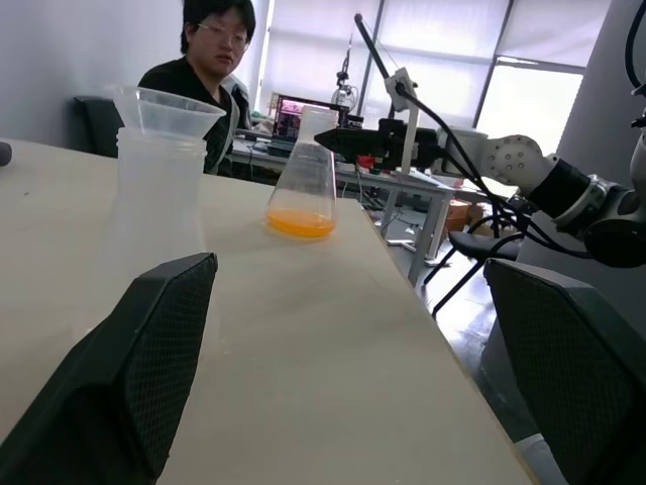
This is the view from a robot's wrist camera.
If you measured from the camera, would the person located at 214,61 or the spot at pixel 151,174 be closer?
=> The spot at pixel 151,174.
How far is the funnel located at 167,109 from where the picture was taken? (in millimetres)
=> 173mm.
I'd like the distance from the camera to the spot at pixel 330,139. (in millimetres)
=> 467mm.
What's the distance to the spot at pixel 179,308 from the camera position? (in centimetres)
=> 7.6cm.
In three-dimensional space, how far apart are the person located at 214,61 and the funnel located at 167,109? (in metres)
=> 0.919m.
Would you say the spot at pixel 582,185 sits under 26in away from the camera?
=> Yes.
